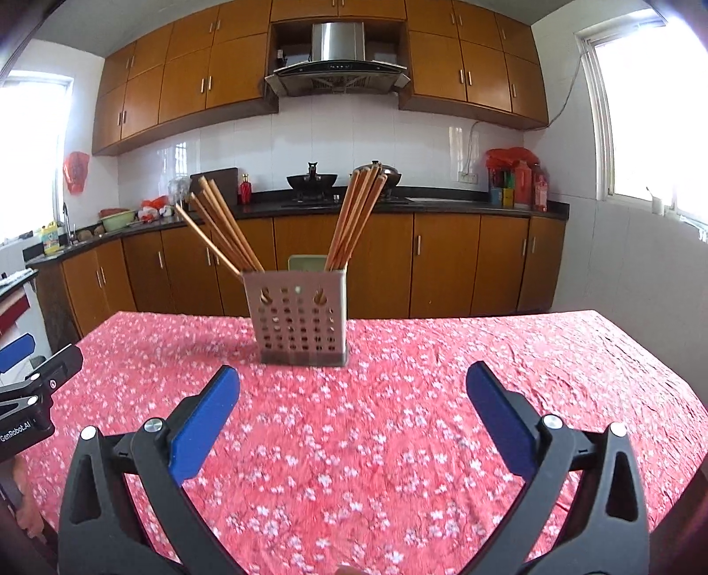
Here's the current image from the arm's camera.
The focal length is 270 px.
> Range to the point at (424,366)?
Approx. 37.9cm
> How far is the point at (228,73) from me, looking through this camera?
Approx. 122.7cm
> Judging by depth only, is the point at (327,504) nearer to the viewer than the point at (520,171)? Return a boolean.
True
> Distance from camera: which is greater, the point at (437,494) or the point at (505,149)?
The point at (505,149)
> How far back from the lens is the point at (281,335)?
Approx. 36.6cm
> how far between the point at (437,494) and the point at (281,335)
Approx. 27.9cm
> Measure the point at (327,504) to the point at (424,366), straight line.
Approx. 24.5cm
